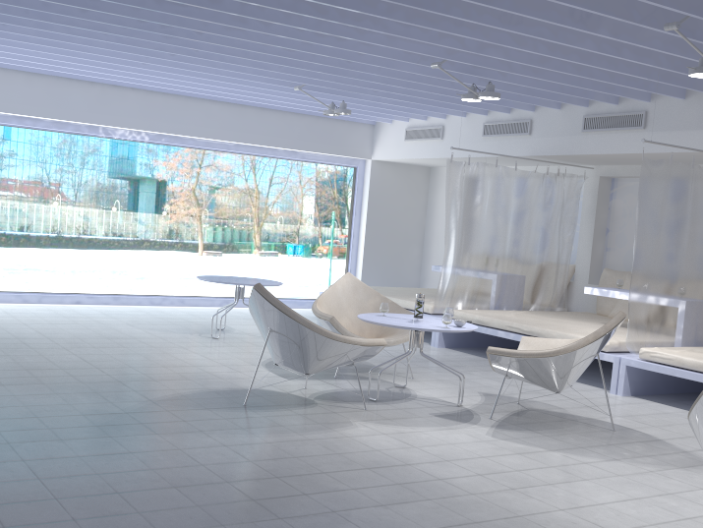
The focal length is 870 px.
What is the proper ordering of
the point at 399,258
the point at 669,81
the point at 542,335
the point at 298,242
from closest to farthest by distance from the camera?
the point at 669,81 < the point at 542,335 < the point at 399,258 < the point at 298,242

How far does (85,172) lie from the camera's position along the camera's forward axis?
1117cm

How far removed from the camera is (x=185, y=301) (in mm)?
10348

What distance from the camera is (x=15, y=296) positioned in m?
9.22

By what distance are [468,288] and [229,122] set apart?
3.56 meters

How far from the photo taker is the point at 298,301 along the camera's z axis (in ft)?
36.9

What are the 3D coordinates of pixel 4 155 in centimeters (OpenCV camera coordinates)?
(-429, -134, 1058)

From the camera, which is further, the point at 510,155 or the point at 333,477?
the point at 510,155

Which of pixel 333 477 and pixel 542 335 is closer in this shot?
pixel 333 477

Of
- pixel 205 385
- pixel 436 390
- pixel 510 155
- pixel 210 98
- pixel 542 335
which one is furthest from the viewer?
pixel 210 98

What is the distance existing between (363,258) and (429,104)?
2889 mm

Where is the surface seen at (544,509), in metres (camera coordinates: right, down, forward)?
(0.84, 1.07, 3.82)

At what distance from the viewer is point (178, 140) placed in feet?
33.2

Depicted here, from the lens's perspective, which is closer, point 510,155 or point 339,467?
point 339,467

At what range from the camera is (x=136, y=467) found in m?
3.85

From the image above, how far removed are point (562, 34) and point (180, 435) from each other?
358 centimetres

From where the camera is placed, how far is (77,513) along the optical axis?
3.21 m

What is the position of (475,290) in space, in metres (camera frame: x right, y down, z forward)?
(1.26, 0.27, 8.96)

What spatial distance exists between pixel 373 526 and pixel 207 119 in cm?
750

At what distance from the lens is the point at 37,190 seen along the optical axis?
10846mm

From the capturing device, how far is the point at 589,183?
32.2 ft

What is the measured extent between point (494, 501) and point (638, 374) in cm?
348

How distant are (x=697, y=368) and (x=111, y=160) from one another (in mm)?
7802
